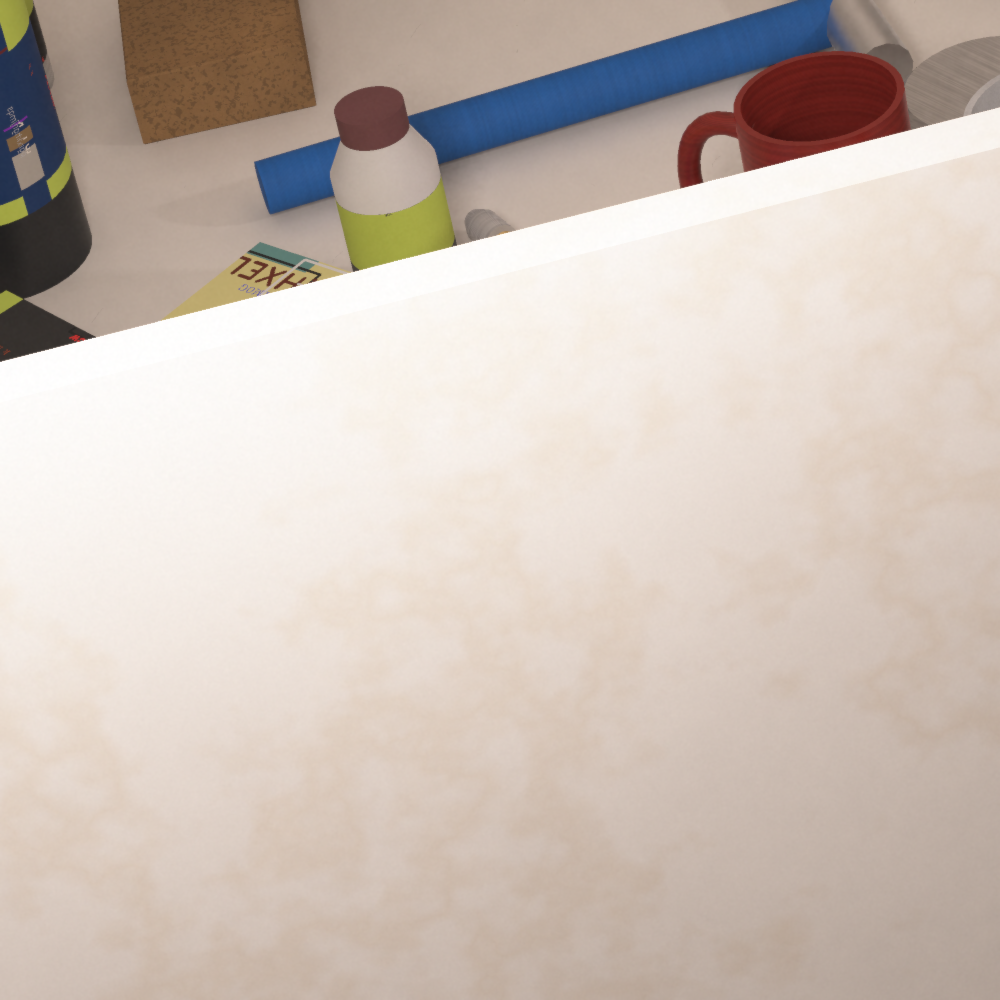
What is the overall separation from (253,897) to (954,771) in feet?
0.725

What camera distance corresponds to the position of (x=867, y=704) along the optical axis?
133.8cm

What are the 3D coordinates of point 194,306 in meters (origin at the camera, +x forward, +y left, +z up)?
(1.783, 0.125, 0.079)

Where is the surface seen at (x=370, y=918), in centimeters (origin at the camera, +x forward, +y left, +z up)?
(135.2, 4.0, -12.9)

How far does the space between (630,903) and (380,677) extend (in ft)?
0.413

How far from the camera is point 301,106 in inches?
80.40

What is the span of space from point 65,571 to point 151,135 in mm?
807

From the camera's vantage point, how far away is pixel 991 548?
1.312 meters

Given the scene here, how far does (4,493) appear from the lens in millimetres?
1239

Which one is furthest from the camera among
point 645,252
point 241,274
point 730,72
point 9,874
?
point 730,72

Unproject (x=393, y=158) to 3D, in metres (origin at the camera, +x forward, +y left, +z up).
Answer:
(1.841, 0.045, 0.144)

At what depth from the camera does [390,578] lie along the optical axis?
127.9 cm

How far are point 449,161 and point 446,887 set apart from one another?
690mm

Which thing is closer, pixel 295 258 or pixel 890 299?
pixel 890 299

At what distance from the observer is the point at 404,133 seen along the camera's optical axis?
184.3 cm

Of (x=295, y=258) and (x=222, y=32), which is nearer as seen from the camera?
(x=295, y=258)

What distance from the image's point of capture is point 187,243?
196.9 centimetres

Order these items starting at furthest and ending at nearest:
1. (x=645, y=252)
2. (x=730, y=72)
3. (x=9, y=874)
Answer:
1. (x=730, y=72)
2. (x=9, y=874)
3. (x=645, y=252)

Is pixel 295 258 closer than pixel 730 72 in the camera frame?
Yes

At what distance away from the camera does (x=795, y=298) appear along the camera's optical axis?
1.248 m

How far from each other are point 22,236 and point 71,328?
7.5 centimetres

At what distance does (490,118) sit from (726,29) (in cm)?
11.6

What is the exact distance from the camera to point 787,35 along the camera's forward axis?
6.501 ft
